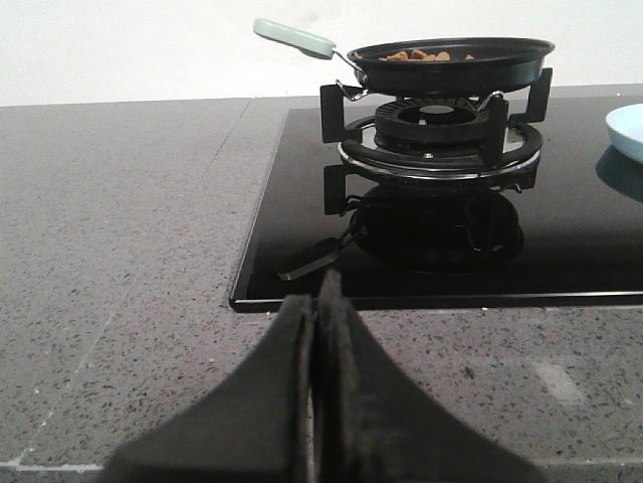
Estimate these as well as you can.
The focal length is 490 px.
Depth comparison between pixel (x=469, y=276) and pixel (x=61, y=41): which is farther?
pixel (x=61, y=41)
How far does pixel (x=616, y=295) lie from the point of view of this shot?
0.246 metres
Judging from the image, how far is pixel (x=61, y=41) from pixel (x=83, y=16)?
0.049 metres
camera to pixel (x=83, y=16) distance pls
0.668 metres
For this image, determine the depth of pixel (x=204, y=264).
0.294 metres
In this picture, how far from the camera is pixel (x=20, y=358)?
0.225 metres
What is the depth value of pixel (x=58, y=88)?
0.710 metres
